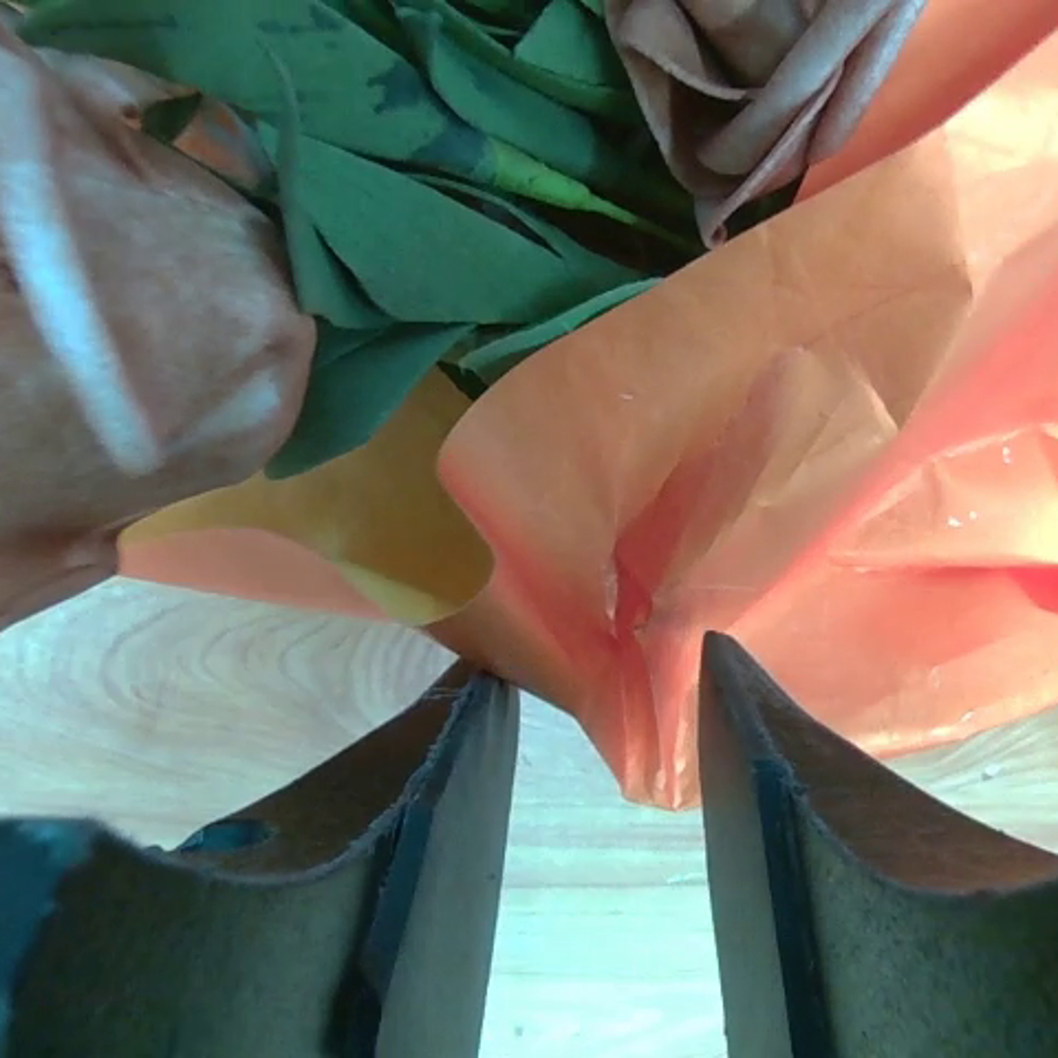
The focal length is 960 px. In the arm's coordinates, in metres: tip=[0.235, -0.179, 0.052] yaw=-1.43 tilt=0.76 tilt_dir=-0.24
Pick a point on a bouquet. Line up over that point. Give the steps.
Bouquet: at (924, 342)
Going straight down, the gripper lands at: (605, 650)
Gap right in the picture ≈ 0.040 m
Gap up in the picture ≈ 0.049 m
Picture right, in the arm's axes = (cos(yaw), sin(yaw)) = (cos(-1.43), sin(-1.43)) = (0.140, -0.990)
Picture up, in the arm's axes = (-sin(yaw), cos(yaw)) = (0.990, 0.140)
Move = gap right · picture right + gap up · picture up = 0.040 · (0.140, -0.990) + 0.049 · (0.990, 0.140) = (0.054, -0.033) m
New position = tip + move = (0.235, -0.179) + (0.054, -0.033) = (0.289, -0.212) m
Length of the move = √(0.054² + (-0.033)²) = 0.063 m
Lined up before moving (within 0.02 m)? 0.063 ≥ 0.02, so no
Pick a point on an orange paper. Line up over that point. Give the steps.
Orange paper: at (1048, 435)
Going straight down, the gripper lands at: (605, 650)
Gap right in the picture ≈ 0.078 m
Gap up in the picture ≈ 0.033 m
Picture right, in the arm's axes = (cos(yaw), sin(yaw)) = (cos(-1.43), sin(-1.43)) = (0.140, -0.990)
Picture up, in the arm's axes = (-sin(yaw), cos(yaw)) = (0.990, 0.140)
Move = gap right · picture right + gap up · picture up = 0.078 · (0.140, -0.990) + 0.033 · (0.990, 0.140) = (0.044, -0.073) m
New position = tip + move = (0.235, -0.179) + (0.044, -0.073) = (0.279, -0.252) m
Length of the move = √(0.044² + (-0.073)²) = 0.085 m
Lined up before moving (within 0.02 m)? 0.085 ≥ 0.02, so no
